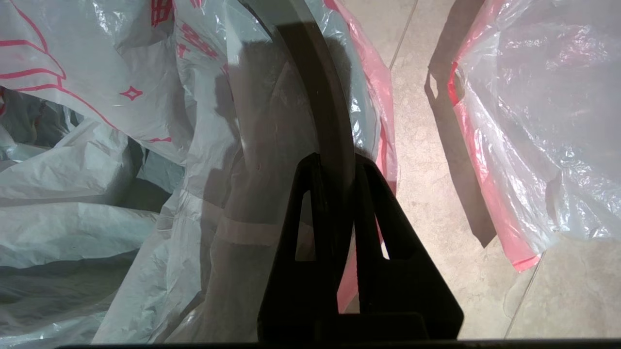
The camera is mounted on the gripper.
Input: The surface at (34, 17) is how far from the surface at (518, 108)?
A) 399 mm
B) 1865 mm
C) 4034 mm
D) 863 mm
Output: A) 399 mm
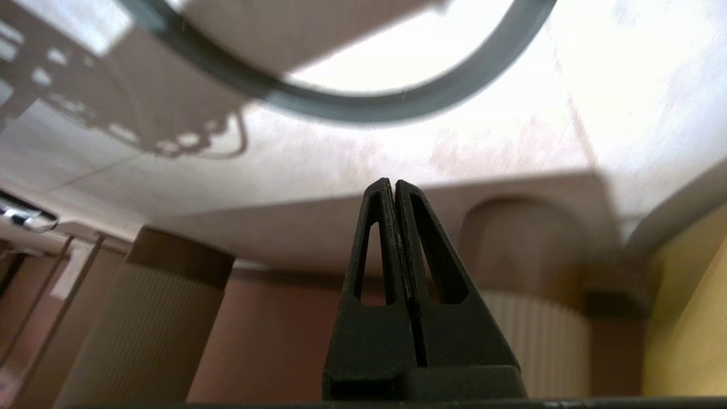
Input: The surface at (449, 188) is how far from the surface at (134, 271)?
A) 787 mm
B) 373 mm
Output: A) 787 mm
